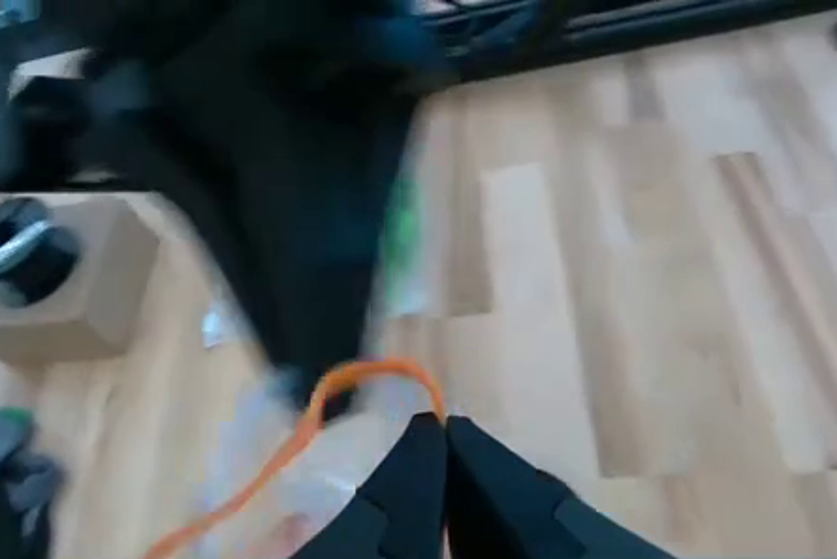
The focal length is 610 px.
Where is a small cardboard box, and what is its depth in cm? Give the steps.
Position in the image: (78, 326)
Edges: (6, 361), (143, 224)
Apparent size = sqrt((143 - 6)^2 + (361 - 224)^2) = 194 px
Real size ≈ 13.8 cm
Depth = focal length * real size / apparent size = 610 * 13.8 / 194 = 43.4 cm
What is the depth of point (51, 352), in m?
0.429
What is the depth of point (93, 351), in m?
0.423
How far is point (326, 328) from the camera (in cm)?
12.5
